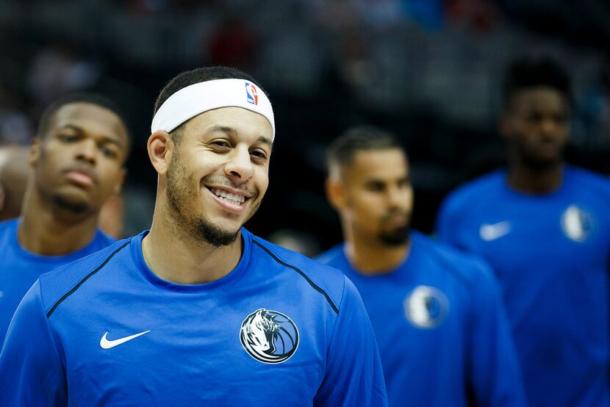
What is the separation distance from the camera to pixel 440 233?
37.4ft

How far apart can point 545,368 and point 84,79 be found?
15738 mm

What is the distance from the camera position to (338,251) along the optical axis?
9.57 metres

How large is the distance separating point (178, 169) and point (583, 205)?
18.7 feet

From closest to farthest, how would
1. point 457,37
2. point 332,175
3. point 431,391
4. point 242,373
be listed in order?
point 242,373 → point 431,391 → point 332,175 → point 457,37

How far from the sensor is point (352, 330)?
557 centimetres

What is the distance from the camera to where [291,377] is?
532 cm

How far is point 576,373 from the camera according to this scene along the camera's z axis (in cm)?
1059

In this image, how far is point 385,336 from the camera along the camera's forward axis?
864cm

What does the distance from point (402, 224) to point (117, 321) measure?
3812mm

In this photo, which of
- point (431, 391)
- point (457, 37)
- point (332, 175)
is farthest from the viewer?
point (457, 37)

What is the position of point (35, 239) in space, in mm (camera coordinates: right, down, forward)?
(-1096, 145, 7582)

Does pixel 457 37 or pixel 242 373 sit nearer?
pixel 242 373

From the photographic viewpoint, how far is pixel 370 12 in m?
24.6

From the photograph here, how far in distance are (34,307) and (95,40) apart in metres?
23.4

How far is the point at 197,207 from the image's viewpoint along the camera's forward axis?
5492mm

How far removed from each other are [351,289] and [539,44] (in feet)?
60.8

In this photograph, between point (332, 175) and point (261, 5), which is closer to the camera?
point (332, 175)

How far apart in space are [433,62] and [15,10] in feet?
30.8

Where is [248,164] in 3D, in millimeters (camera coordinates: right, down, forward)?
(-168, -114, 5484)

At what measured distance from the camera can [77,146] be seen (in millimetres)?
7602

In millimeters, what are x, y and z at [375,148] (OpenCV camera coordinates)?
(355, -281, 9430)

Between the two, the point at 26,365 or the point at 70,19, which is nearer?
the point at 26,365
